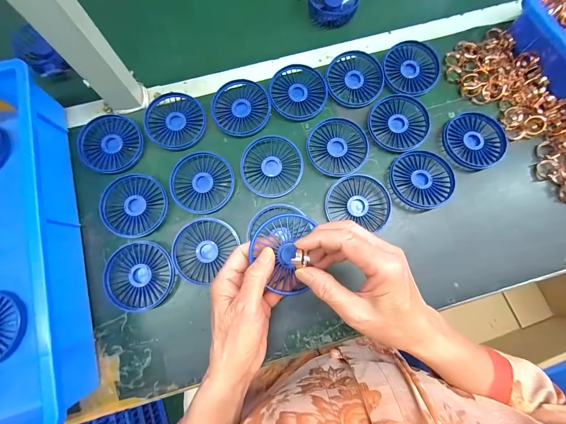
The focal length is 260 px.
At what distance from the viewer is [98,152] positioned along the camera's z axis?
0.372m

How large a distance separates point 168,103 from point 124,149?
9.5 cm

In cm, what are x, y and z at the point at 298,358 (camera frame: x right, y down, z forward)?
(2.0, 19.6, 34.4)

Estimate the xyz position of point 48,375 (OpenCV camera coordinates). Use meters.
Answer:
(-0.224, 0.156, 0.245)

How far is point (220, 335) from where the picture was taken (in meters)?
0.234

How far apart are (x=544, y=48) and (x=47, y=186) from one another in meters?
0.710

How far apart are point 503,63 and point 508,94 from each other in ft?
0.180

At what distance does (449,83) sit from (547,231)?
25.9cm

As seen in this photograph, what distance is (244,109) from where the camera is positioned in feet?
1.271

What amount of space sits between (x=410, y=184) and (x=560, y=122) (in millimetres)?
247

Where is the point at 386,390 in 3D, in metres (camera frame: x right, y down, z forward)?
(0.086, 0.148, 0.213)

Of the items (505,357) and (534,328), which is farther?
(534,328)

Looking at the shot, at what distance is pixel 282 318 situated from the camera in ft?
1.103

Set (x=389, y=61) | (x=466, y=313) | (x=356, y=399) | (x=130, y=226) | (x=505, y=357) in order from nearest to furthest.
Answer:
(x=356, y=399)
(x=505, y=357)
(x=130, y=226)
(x=389, y=61)
(x=466, y=313)

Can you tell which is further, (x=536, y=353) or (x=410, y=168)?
(x=536, y=353)

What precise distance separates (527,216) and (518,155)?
90 millimetres

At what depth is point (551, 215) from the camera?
14.24 inches

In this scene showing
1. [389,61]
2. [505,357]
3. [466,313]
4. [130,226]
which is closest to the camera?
[505,357]

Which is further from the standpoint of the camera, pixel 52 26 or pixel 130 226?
pixel 130 226

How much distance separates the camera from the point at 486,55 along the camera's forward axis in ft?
1.319

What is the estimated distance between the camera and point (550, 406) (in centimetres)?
23.4

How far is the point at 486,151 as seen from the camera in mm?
369

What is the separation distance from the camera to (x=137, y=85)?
39.3 cm
